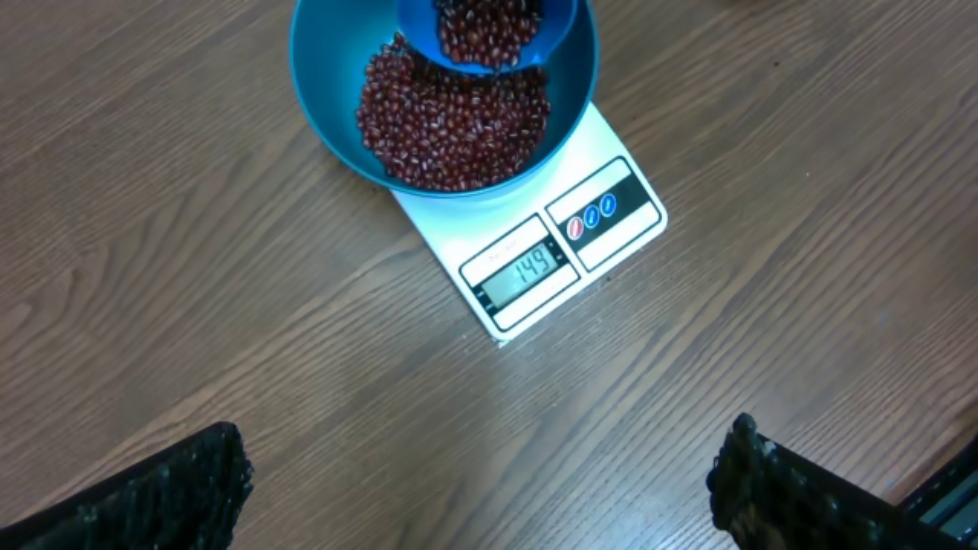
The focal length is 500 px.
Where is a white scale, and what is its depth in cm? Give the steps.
Location: (527, 242)
Edge pixels: (447, 270), (625, 148)
Span in the image = √((625 − 447)² + (270 − 148)²) = 216 px
Physical span ≈ 15.2 cm
Distance from the camera = focal length × physical span / span in the image = 500 × 15.2 / 216 = 35.2 cm
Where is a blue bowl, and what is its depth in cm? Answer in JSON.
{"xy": [341, 29], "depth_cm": 30.3}
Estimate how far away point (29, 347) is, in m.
0.345
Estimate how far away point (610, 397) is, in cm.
35.8
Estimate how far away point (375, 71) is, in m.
0.324
